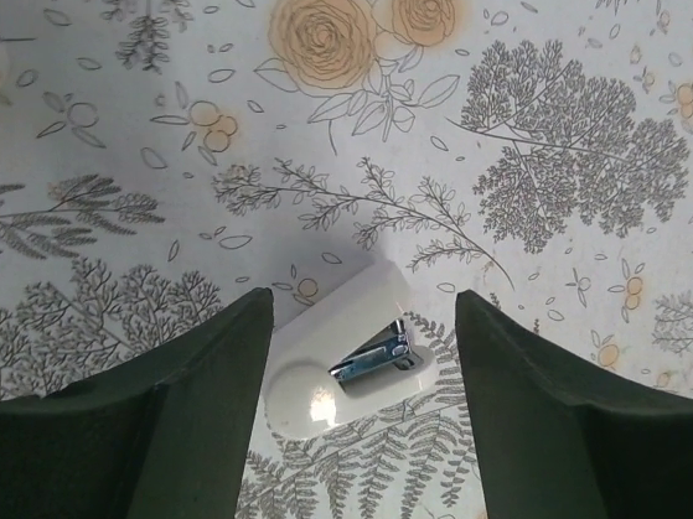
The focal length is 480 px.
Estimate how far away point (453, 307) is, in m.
0.204
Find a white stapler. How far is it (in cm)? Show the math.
Location: (344, 362)
Edge pixels: (317, 304), (363, 415)
Size in the image = √((363 - 317)² + (415 - 304)²) = 120 px
Physical size ≈ 4.3 cm
Distance from the camera = focal length · physical size / size in the image = 480 · 4.3 / 120 = 17.2 cm
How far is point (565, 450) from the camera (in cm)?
6.8
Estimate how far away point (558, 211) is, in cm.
21.6
